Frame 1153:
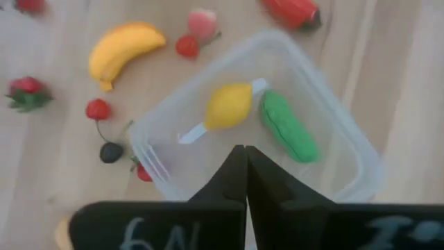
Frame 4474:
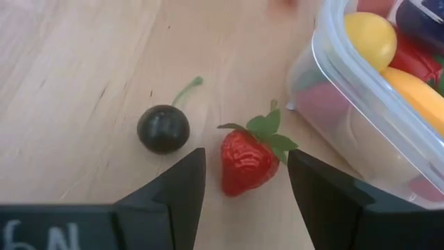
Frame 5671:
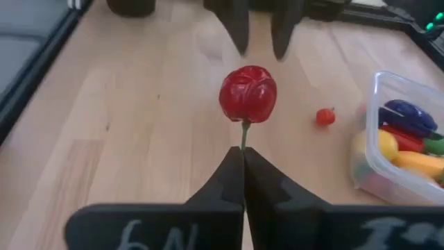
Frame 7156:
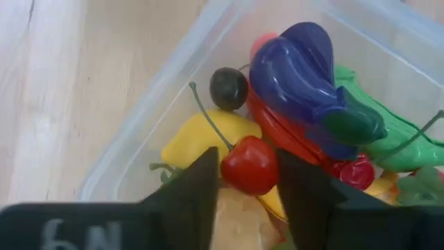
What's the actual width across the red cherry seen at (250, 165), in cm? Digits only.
2.3

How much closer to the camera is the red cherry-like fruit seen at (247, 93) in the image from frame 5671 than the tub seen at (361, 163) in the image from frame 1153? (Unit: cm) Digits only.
15.7

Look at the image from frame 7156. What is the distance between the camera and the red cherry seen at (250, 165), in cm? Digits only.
9.1

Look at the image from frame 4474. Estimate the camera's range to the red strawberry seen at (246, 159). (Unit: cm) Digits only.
11.1

